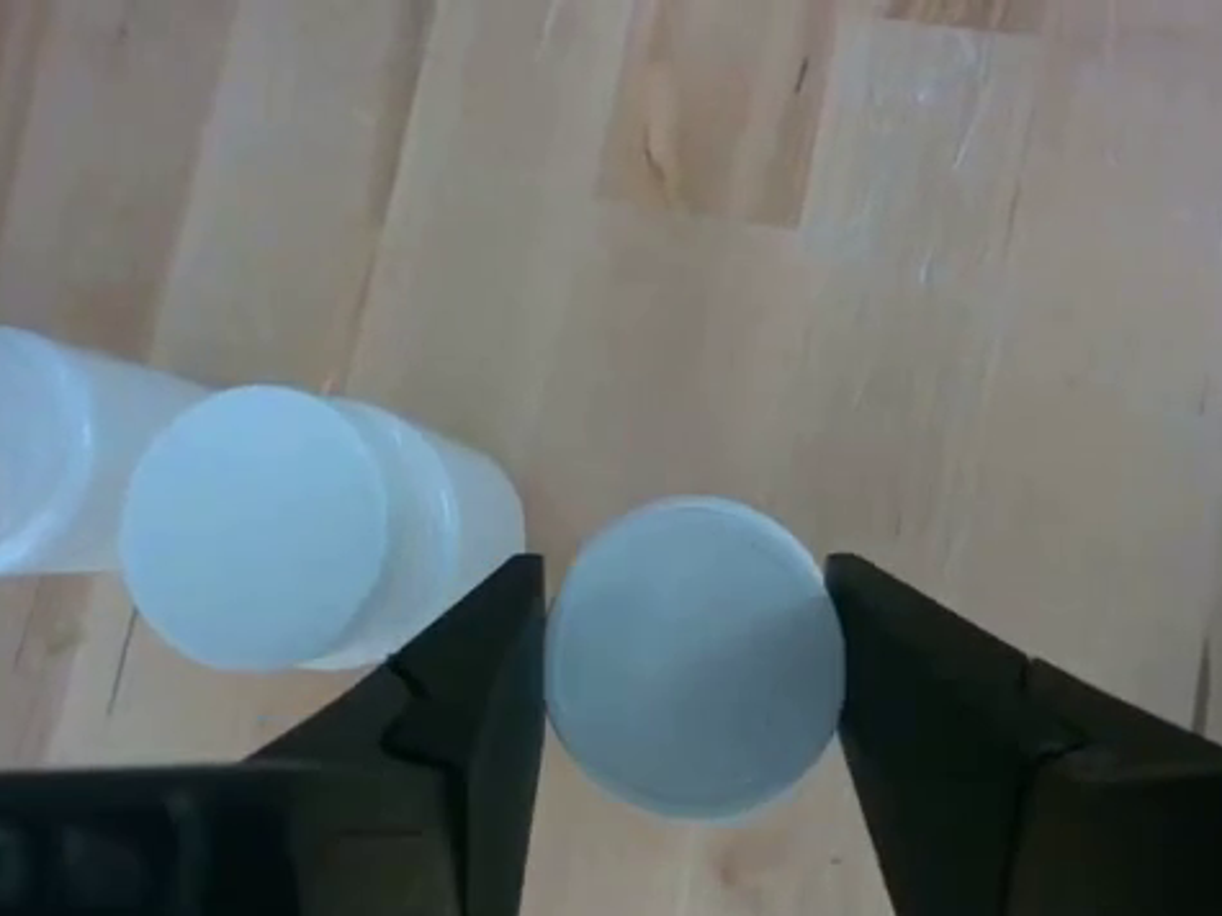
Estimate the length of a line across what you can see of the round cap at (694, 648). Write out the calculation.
Physical size ≈ 3.7 cm
Edges: (694, 497), (694, 816)
Size in the image = 816 - 497 = 319 px
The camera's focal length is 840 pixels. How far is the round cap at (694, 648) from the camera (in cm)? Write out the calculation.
Depth = focal length · physical size / size in the image = 840 · 3.7 / 319 = 9.7 cm
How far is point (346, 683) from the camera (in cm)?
17.2
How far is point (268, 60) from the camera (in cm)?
19.0
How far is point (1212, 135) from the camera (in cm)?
16.7
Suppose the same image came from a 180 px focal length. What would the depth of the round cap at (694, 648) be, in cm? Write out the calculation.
Depth = focal length · physical size / size in the image = 180 · 3.7 / 319 = 2.1 cm
